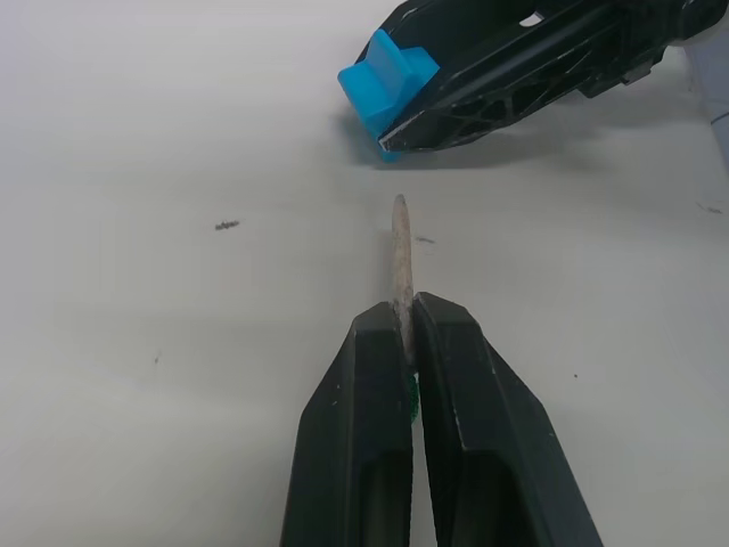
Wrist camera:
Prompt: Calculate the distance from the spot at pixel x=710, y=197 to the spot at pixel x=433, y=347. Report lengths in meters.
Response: Between the spot at pixel x=710, y=197 and the spot at pixel x=433, y=347, the distance is 0.131 m.

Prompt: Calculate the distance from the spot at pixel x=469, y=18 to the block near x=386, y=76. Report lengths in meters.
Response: Between the spot at pixel x=469, y=18 and the block near x=386, y=76, the distance is 0.033 m.

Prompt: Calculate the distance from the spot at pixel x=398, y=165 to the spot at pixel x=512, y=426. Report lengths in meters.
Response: Between the spot at pixel x=398, y=165 and the spot at pixel x=512, y=426, the distance is 0.108 m.

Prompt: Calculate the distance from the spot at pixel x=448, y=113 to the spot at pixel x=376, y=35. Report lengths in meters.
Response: Between the spot at pixel x=448, y=113 and the spot at pixel x=376, y=35, the distance is 0.037 m.

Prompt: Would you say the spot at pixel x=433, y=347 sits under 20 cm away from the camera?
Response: Yes

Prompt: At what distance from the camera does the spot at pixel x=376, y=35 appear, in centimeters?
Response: In camera coordinates, the spot at pixel x=376, y=35 has a depth of 14.2 cm.

